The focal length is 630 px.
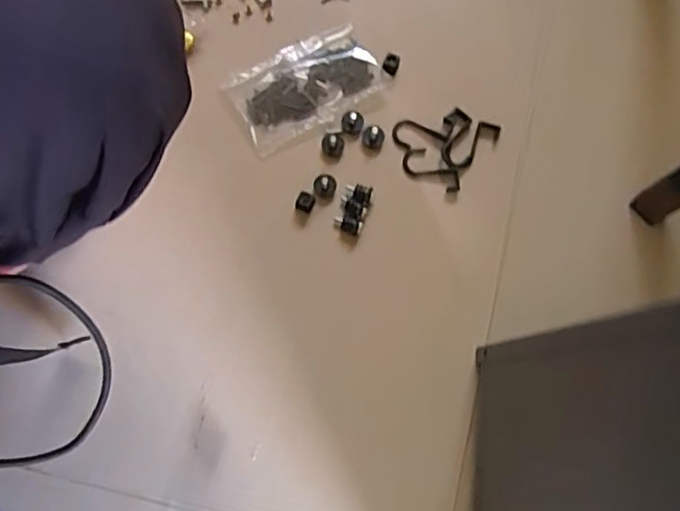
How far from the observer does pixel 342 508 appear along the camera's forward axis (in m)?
0.53

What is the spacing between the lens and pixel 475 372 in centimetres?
54.7

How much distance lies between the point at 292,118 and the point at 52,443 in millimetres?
348

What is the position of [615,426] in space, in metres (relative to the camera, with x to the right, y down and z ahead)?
(0.229, 0.142, 0.523)

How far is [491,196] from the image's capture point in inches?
23.03

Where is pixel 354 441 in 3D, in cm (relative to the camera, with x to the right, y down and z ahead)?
(1.2, 15.9, 54.0)

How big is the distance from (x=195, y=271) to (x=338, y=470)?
0.695ft

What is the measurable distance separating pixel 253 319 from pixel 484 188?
9.63 inches

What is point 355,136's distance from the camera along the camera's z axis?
58.7 centimetres

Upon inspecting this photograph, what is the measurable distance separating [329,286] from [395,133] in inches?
6.21

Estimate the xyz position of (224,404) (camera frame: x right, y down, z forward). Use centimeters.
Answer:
(-9.9, 12.9, 54.4)

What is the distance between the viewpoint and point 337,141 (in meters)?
0.58

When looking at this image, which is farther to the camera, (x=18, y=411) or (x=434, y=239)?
(x=434, y=239)

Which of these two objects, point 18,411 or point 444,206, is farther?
point 444,206

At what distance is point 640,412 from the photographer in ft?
1.70

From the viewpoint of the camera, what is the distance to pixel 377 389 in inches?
21.59

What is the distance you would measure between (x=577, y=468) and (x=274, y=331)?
10.97 inches

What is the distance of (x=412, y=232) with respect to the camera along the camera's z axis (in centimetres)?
57.5

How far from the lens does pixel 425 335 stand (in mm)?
555

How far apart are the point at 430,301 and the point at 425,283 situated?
1.8 centimetres
